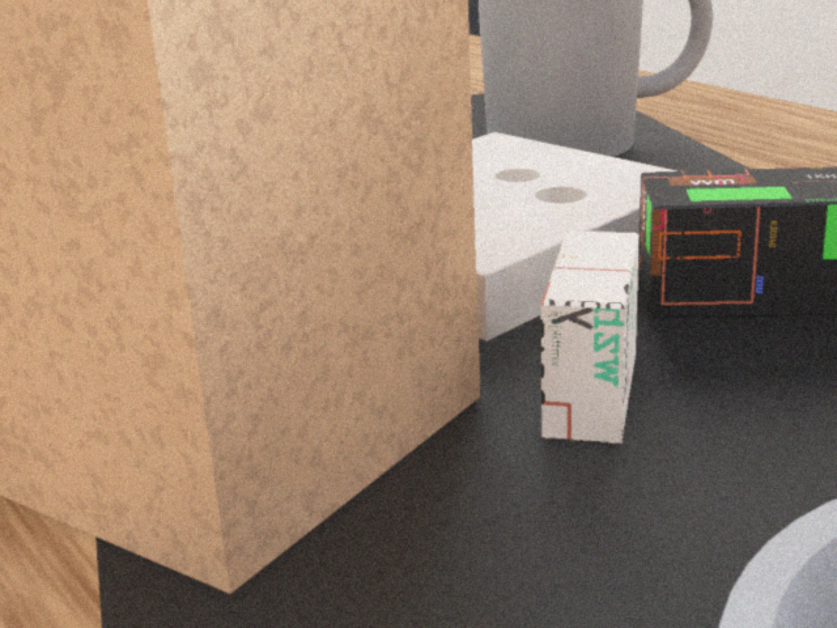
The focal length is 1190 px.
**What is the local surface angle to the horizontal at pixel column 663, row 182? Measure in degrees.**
0°

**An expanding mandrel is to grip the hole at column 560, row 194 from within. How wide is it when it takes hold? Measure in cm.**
2 cm

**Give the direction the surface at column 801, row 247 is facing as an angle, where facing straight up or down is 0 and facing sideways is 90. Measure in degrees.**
90°

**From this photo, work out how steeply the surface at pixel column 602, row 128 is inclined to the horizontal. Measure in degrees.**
87°

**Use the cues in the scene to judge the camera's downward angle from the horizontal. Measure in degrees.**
24°

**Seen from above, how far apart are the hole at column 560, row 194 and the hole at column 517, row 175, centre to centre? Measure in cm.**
3 cm

